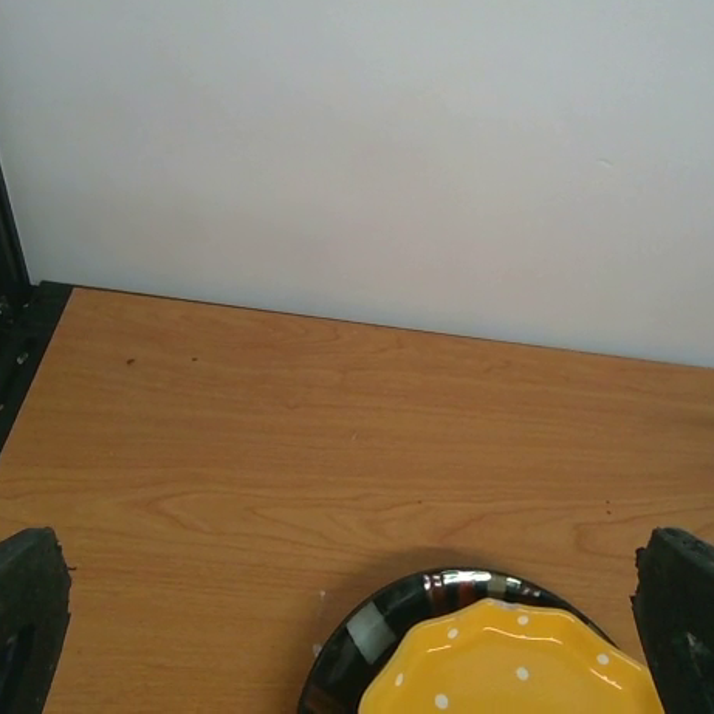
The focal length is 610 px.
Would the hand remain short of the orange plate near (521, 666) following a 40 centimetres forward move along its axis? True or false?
false
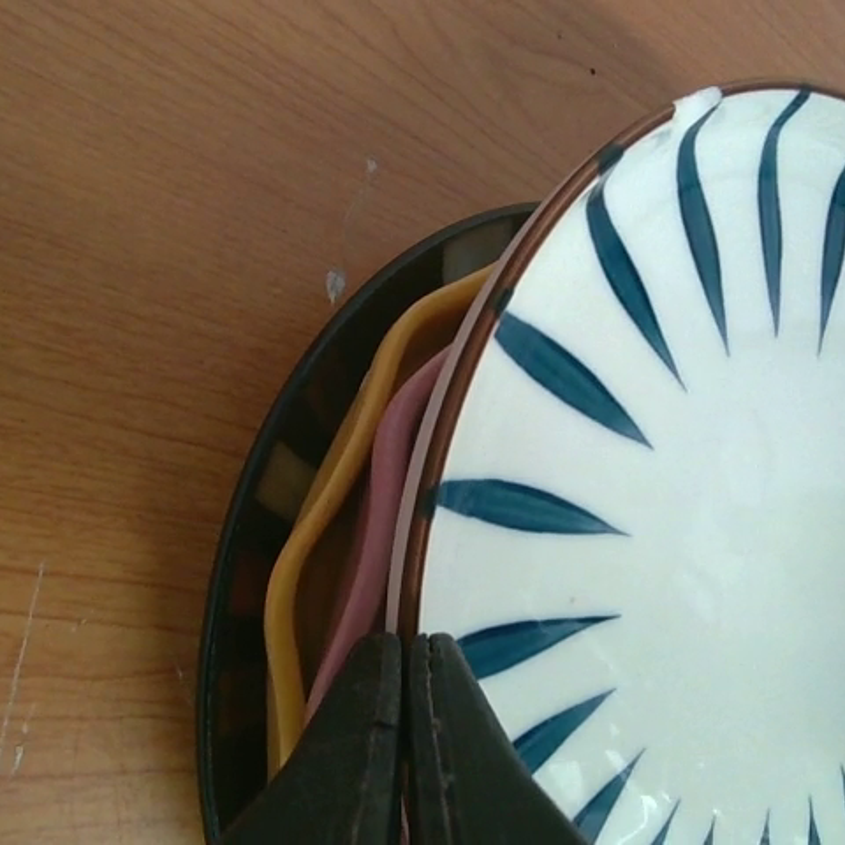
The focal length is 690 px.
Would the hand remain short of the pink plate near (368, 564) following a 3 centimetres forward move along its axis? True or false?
false
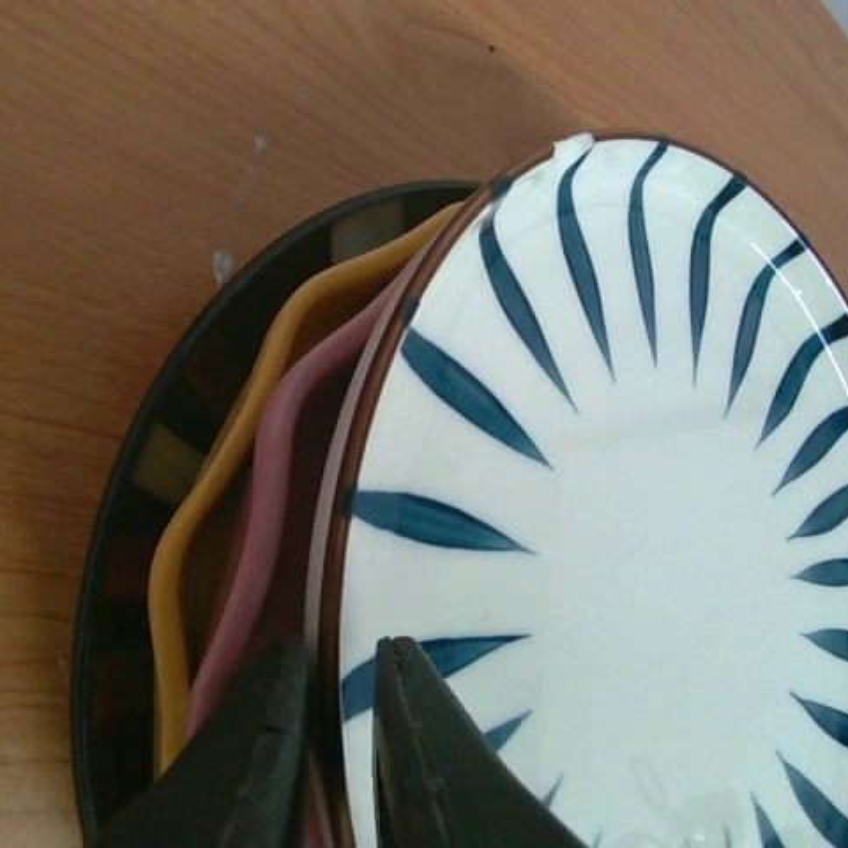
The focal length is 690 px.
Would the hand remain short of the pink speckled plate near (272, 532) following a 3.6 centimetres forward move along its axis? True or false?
false
